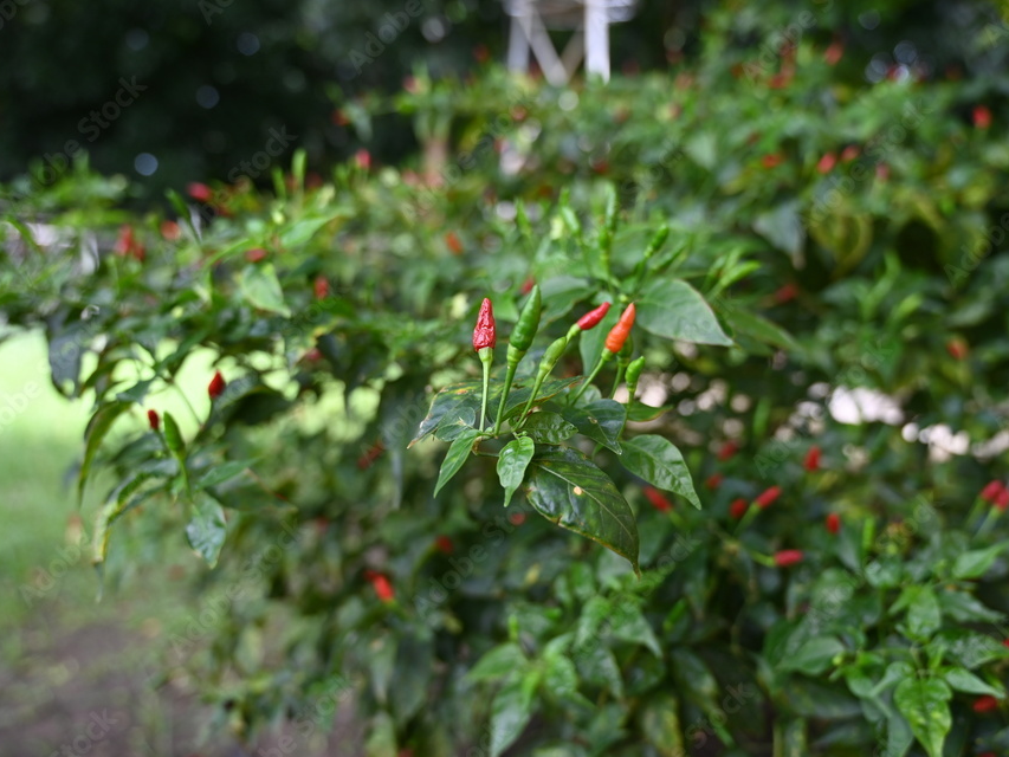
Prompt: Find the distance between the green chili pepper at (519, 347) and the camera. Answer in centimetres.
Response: 41.1

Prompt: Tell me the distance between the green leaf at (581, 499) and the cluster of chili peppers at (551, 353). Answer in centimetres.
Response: 5.5

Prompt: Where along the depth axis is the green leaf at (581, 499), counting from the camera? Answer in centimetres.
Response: 40.5

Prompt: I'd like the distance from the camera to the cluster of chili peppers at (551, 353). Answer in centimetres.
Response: 41.1

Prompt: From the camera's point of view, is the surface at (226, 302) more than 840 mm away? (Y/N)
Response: N

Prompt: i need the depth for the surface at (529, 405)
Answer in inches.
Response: 16.3

